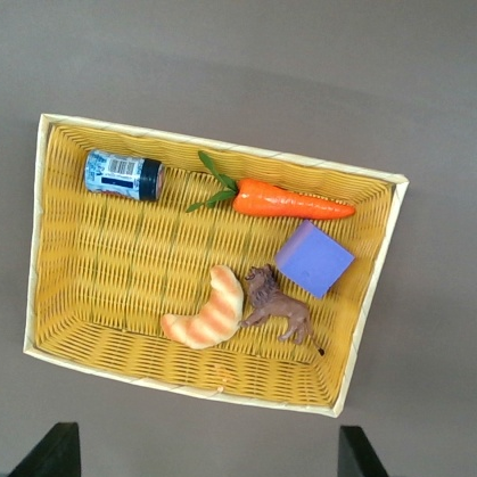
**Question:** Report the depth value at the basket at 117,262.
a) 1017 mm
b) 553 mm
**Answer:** b) 553 mm

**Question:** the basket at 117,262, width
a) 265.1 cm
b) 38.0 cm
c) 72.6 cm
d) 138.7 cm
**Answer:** b) 38.0 cm

